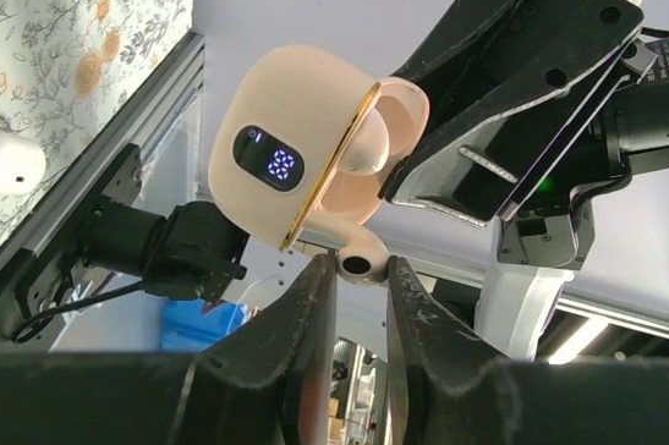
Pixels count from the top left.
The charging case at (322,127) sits 13.1 cm from the camera.
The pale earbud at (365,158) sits 13.6 cm from the camera.
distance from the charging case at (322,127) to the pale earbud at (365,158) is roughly 1.4 cm
